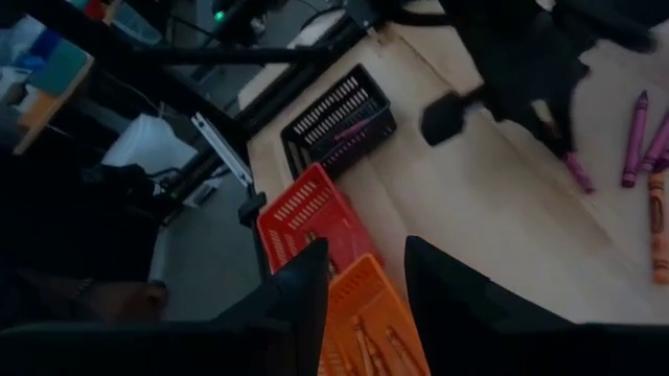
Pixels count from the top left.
Euclidean distance to the orange basket located at x=372, y=324 from fingertips:
26.5 centimeters
